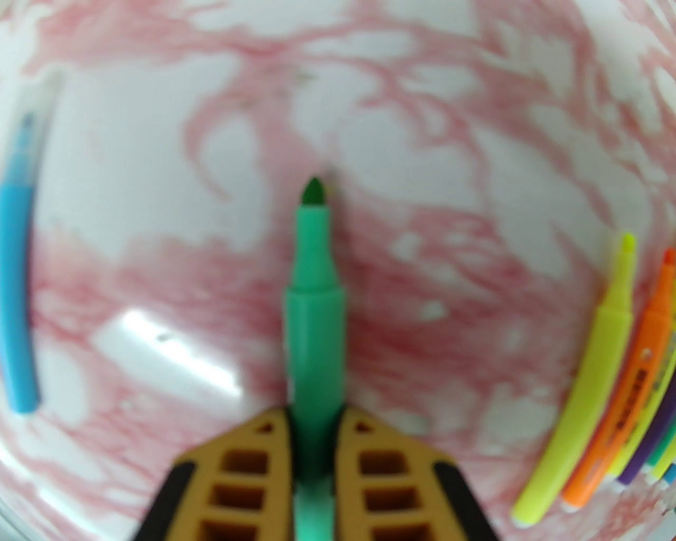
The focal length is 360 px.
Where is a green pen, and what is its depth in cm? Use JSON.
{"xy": [315, 296], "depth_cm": 8.0}
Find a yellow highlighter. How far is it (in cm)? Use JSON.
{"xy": [609, 337], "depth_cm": 8.1}
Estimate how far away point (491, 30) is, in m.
0.082
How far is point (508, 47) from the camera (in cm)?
8.3
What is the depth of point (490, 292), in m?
0.091
